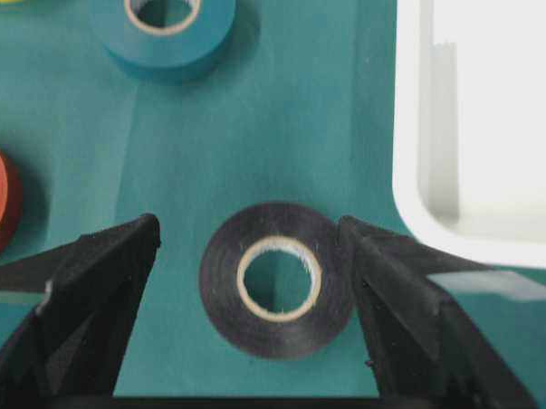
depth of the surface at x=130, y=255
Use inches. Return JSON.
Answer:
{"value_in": 5}
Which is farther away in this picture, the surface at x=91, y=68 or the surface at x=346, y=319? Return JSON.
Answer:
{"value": "surface at x=91, y=68"}
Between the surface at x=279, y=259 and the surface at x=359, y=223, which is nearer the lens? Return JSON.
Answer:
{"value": "surface at x=359, y=223"}
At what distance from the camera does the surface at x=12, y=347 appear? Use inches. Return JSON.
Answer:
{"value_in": 3}
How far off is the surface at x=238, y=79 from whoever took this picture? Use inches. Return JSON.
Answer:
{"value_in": 12}
